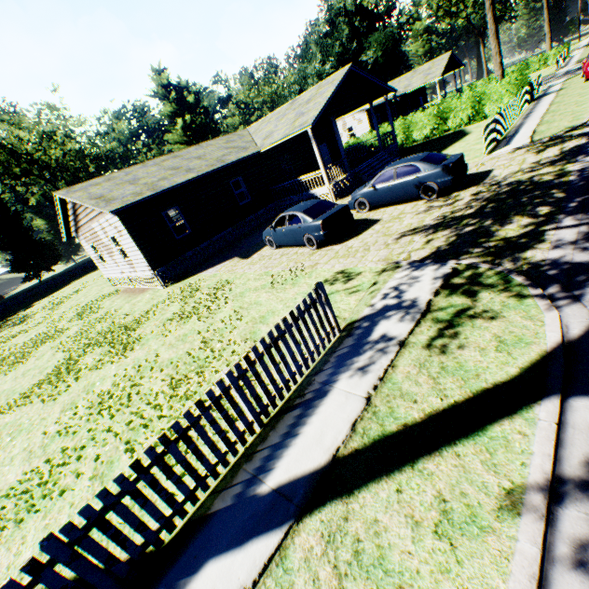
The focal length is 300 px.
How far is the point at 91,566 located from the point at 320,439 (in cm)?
294

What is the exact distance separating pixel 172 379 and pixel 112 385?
94.2 inches

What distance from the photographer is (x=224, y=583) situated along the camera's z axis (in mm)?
3166

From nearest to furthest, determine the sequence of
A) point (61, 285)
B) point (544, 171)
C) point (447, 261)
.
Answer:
point (447, 261) < point (544, 171) < point (61, 285)

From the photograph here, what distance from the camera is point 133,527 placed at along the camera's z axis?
357 centimetres

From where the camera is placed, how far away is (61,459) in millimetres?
6373

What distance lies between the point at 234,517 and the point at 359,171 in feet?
68.1

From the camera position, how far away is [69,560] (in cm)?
313

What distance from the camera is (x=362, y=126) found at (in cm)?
3688

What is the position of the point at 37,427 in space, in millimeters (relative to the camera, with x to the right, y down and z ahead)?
(-7006, 3626, 8098)

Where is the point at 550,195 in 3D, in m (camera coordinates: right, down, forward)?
(6.94, -2.69, 8.12)

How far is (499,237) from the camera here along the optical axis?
723 cm

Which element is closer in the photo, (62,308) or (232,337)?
(232,337)

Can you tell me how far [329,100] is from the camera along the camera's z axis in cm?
1706

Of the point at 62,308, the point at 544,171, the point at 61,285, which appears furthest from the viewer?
the point at 61,285

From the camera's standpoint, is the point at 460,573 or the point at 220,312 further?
the point at 220,312

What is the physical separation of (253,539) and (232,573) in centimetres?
36

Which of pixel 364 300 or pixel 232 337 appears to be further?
pixel 232 337

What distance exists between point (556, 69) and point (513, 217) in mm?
41117

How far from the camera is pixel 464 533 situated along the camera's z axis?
277cm

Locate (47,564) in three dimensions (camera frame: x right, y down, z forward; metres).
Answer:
(-2.52, 2.75, 3.02)

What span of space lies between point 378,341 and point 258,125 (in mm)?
23650

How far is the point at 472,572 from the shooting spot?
2.53 metres
